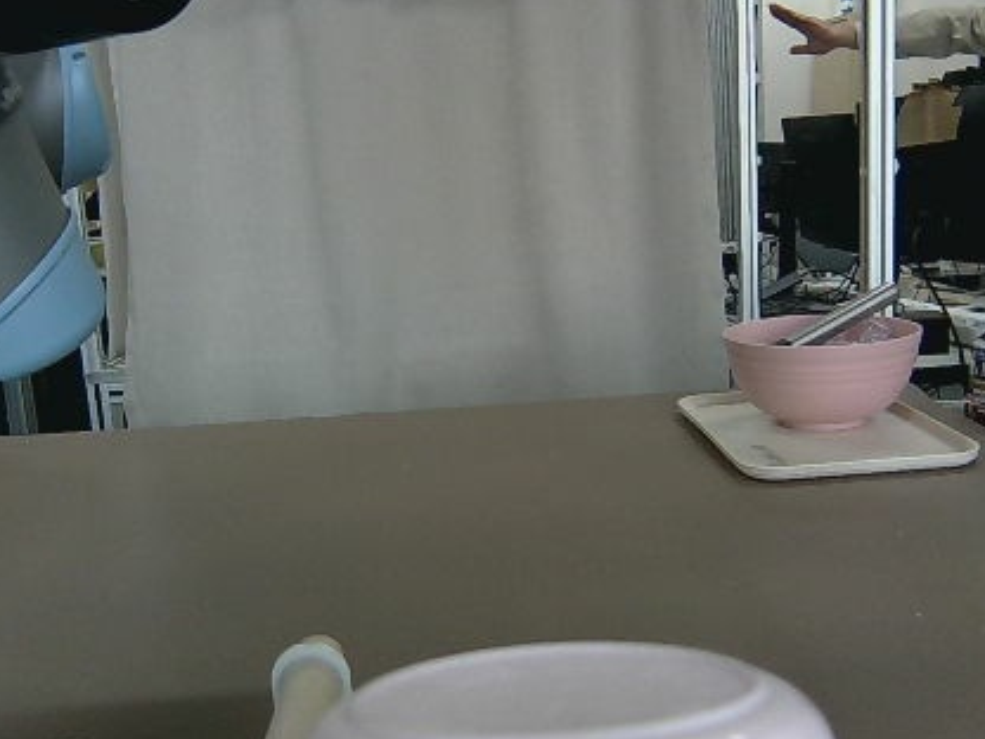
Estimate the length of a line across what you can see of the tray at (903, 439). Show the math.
True size ≈ 25.5 cm
Edge pixels: (704, 432), (976, 451)
Size in the image = √((976 − 704)² + (451 − 432)²) = 273 px
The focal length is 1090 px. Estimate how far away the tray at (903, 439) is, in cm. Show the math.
Distance = focal length × true size ÷ size in the image = 1090 × 25.5 ÷ 273 = 101.8 cm
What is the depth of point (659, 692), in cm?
10.1
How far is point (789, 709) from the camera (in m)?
0.10
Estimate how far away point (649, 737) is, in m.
0.09
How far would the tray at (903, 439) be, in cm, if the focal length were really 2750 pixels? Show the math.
Distance = focal length × true size ÷ size in the image = 2750 × 25.5 ÷ 273 = 256.9 cm
